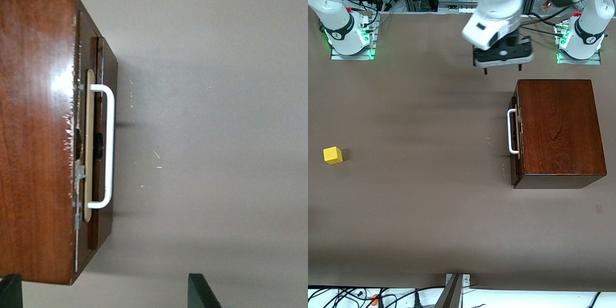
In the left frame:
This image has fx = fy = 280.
How far above or below the gripper's pointing line does the white handle at (107, 145) sit in the in-hand camera?
a: 81 mm up
b: 81 mm down
a: 81 mm up

By how much should the gripper move forward to bring its tips level with the white handle at (107, 145)?
a: 219 mm
b: 335 mm
a: 219 mm

